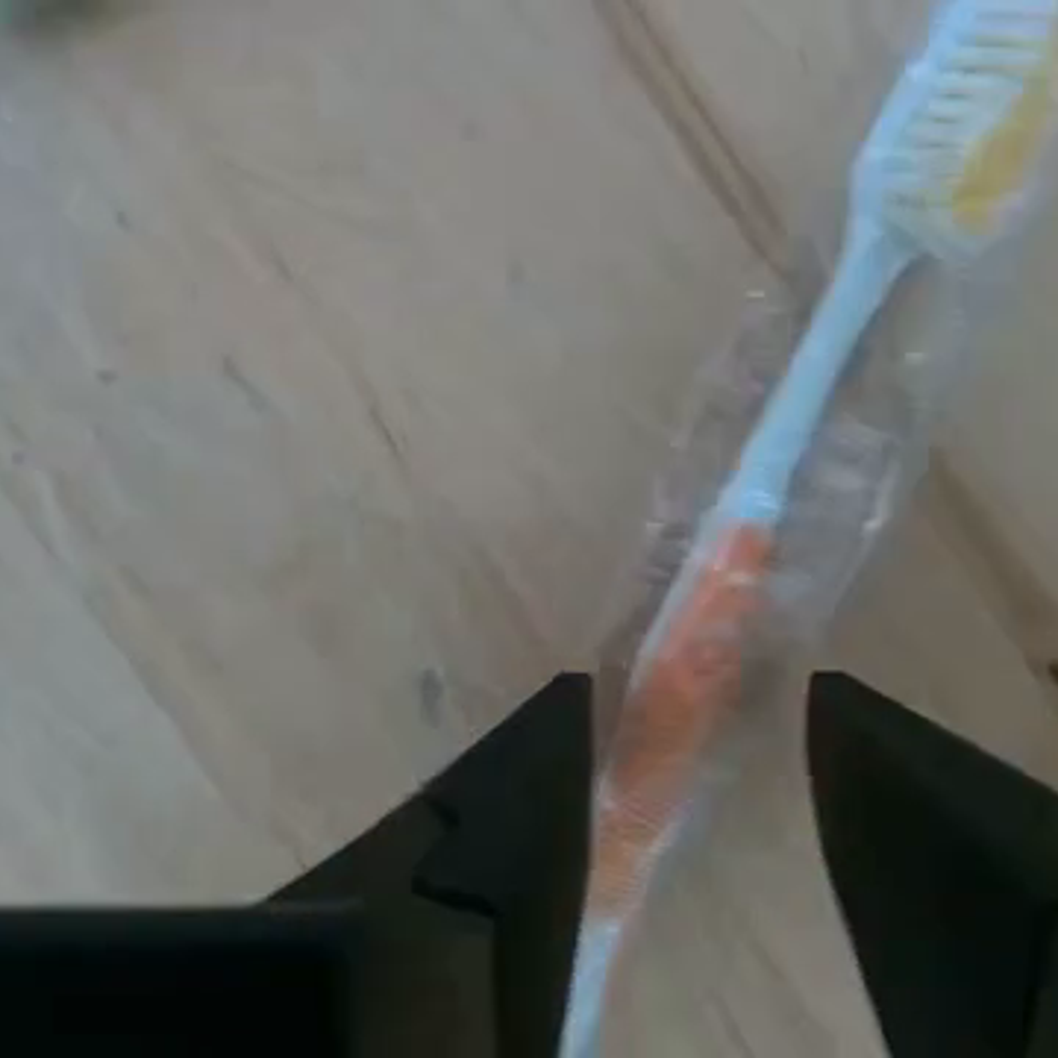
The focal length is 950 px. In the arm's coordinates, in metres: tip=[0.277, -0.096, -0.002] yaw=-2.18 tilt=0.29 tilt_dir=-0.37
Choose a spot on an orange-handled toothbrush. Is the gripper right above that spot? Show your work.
Orange-handled toothbrush: pixel (753, 553)
Where the gripper would land: (694, 691)
Error right in the image ≈ 0.007 m
Error up in the image ≈ 0.017 m
Image right, in the arm's axes = (cos(yaw), sin(yaw)) = (cos(-2.18), sin(-2.18)) = (-0.572, -0.820)
Image up, in the arm's axes = (-sin(yaw), cos(yaw)) = (0.820, -0.572)
Move = error right × image right + error up × image up = 0.007 × (-0.572, -0.820) + 0.017 × (0.820, -0.572) = (0.010, -0.015) m
Goal = tip + move = (0.277, -0.096) + (0.010, -0.015) = (0.287, -0.111) m
Distance to move = √(0.010² + (-0.015)²) = 0.018 m
Lined up (within 0.02 m)? 0.018 < 0.02, so yes
